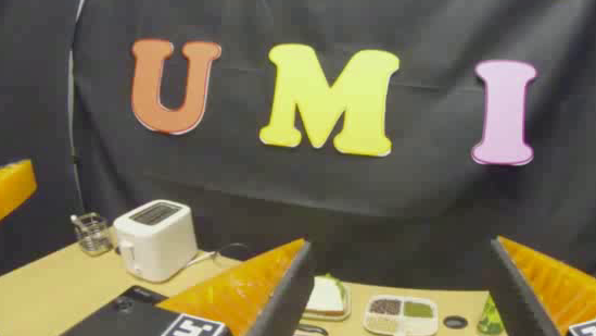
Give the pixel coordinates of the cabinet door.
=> No cabinet door in view
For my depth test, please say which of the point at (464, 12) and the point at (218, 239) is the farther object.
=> point at (218, 239)
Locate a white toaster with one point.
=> (156, 238)
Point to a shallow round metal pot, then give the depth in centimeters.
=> No shallow round metal pot visible
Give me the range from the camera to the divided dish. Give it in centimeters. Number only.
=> 69.8
